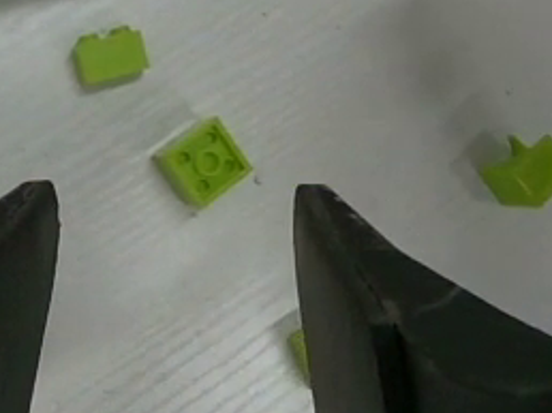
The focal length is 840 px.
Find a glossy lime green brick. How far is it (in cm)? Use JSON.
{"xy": [540, 167], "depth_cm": 22.1}
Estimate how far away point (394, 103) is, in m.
0.226
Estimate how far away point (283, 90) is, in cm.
21.6
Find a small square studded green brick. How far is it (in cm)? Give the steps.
Location: (202, 163)
Opposite edges: (171, 186), (235, 143)
Apparent span = sqrt((235 - 171)**2 + (186 - 143)**2) = 77 px
Physical span ~ 1.8 cm
Depth = focal length * physical span / apparent span = 840 * 1.8 / 77 = 19.6 cm
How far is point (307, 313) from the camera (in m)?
0.135
